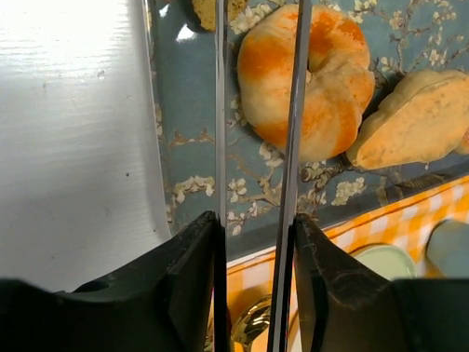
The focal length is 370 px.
Query: Is the gripper going to be short of the tray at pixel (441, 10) even after moving 49 centimetres in the direction it points?
Result: nope
Query: How far is the bread at pixel (421, 122) beyond where the jaws currently end, along the gripper axis?
Result: 15.6 centimetres
Query: Is the tray sitting left or right of the fingertips?
Result: right
